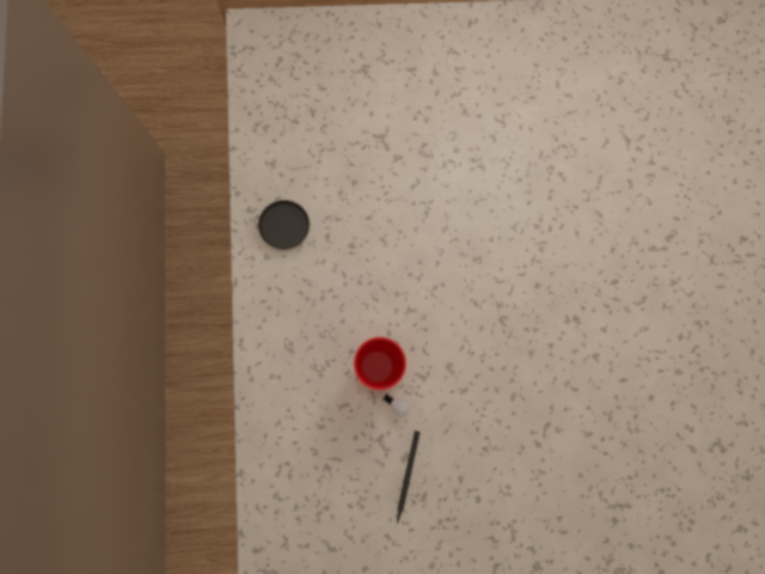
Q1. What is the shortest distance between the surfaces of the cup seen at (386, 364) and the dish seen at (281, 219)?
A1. roughly 8 in

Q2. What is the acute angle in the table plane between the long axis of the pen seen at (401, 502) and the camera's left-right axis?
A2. roughly 77 deg

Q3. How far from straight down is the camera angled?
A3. roughly 11 deg

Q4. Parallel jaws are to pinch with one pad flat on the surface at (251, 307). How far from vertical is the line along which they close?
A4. roughly 0 deg

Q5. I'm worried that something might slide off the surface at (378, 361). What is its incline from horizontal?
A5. roughly 0 deg

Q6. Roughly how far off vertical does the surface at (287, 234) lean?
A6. roughly 90 deg

